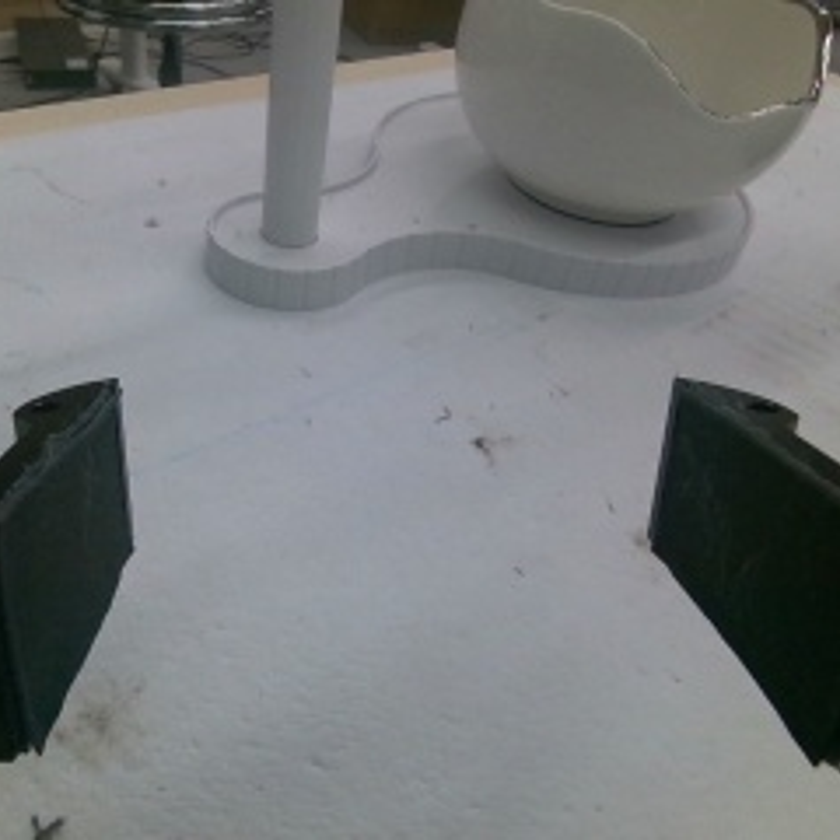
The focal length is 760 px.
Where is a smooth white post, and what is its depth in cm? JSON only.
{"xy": [302, 148], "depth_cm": 24.7}
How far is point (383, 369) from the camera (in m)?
0.24
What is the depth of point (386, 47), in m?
2.45
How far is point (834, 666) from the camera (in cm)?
7.2
